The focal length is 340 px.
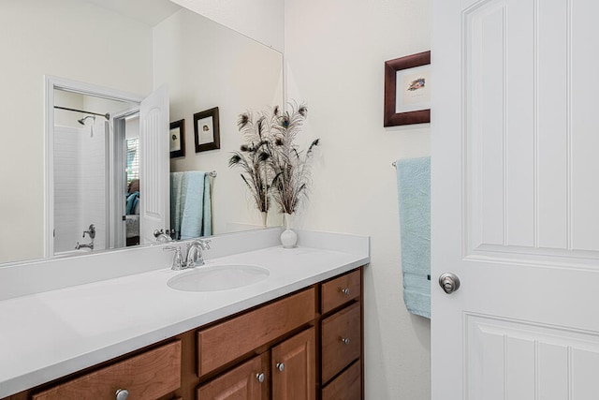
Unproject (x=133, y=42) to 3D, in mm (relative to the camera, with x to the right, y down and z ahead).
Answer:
(-668, -632, 1365)

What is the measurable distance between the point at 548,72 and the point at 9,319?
1646mm

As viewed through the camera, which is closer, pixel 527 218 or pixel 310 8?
pixel 527 218

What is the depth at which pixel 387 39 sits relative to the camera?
5.34ft

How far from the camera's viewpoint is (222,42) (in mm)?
1712

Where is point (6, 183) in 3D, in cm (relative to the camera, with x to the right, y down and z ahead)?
(-92, -5, 107)

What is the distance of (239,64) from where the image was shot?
1826mm

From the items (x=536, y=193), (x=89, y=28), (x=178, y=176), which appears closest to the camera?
(x=536, y=193)

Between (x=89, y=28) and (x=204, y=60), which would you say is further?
(x=204, y=60)

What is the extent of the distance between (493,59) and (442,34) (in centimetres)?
19

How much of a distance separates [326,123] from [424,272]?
0.91 m

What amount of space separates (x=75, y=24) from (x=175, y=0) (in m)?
0.46

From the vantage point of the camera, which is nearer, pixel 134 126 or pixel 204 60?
pixel 134 126

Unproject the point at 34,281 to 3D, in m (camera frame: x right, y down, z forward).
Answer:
(-0.86, 0.26, 1.10)

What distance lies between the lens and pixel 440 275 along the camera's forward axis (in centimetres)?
117

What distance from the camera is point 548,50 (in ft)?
3.28

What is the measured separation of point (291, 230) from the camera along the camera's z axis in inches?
76.2

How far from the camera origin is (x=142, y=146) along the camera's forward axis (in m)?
1.42

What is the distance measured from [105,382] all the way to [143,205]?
0.81 meters

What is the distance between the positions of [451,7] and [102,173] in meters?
1.39

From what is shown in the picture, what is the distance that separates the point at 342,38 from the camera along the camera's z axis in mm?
1785

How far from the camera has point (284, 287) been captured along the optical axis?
1.20m

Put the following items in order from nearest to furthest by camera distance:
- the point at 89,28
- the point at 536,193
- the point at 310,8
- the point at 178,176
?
the point at 536,193, the point at 89,28, the point at 178,176, the point at 310,8
